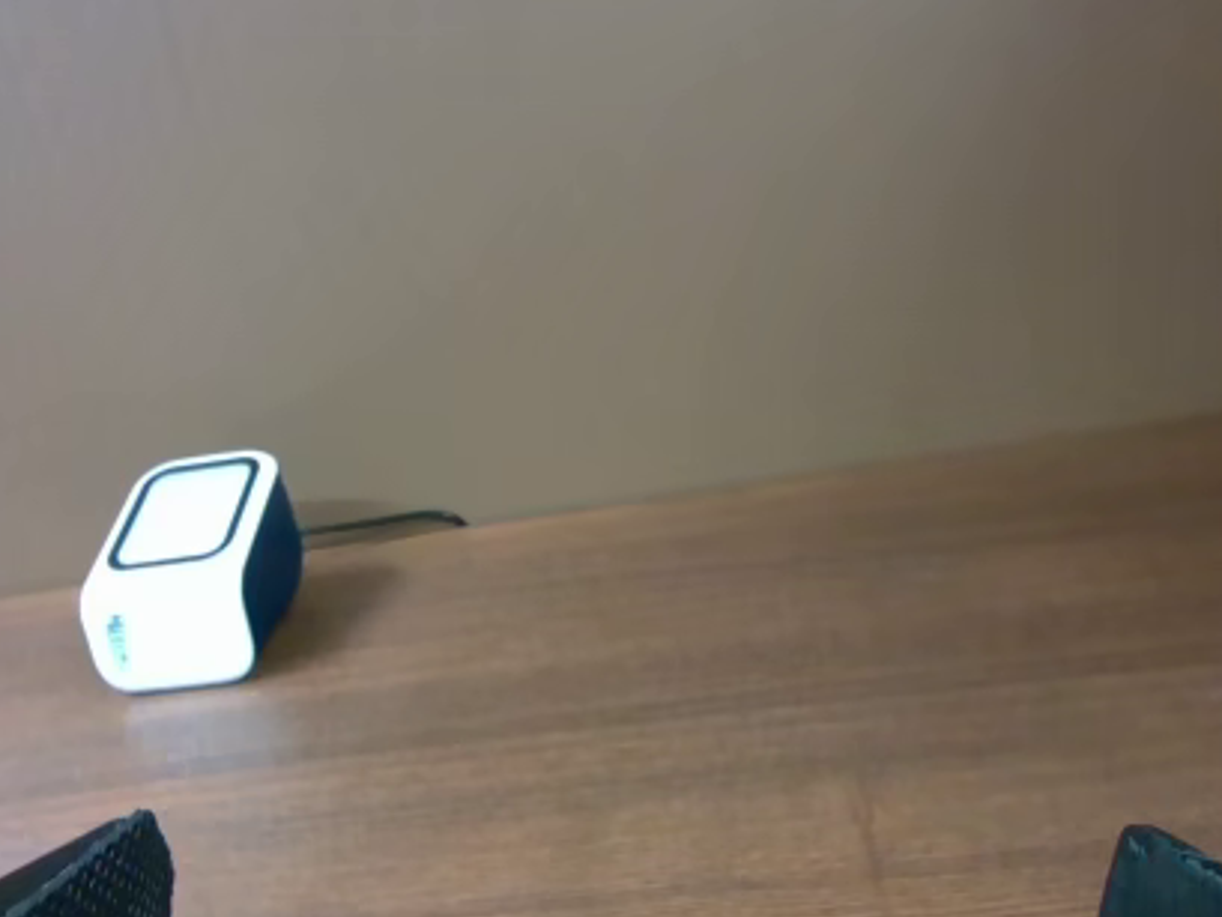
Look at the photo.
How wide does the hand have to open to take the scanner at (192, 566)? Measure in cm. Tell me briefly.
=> The width across the scanner at (192, 566) works out to 10.0 cm.
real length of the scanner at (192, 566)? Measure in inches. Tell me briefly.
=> A ruler laid along the scanner at (192, 566) would read about 5.7 in.
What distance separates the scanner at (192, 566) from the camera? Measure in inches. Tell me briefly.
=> The distance from the camera to the scanner at (192, 566) is 19.5 in.
